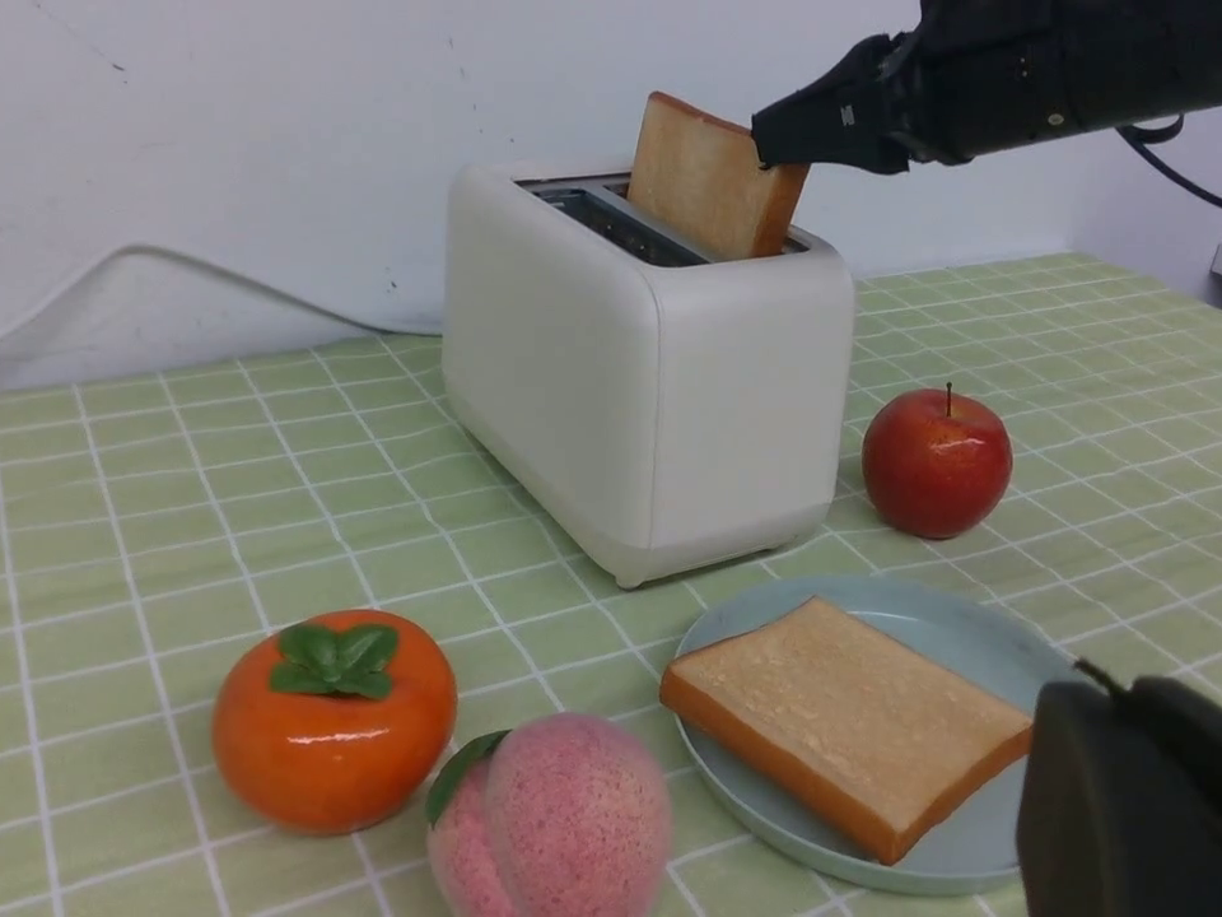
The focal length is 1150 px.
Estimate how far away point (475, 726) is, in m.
0.47
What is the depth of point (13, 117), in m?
0.66
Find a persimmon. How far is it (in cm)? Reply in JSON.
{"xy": [336, 702], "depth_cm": 39.9}
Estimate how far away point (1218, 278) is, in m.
1.31
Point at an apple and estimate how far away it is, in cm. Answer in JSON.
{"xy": [937, 450], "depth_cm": 60.1}
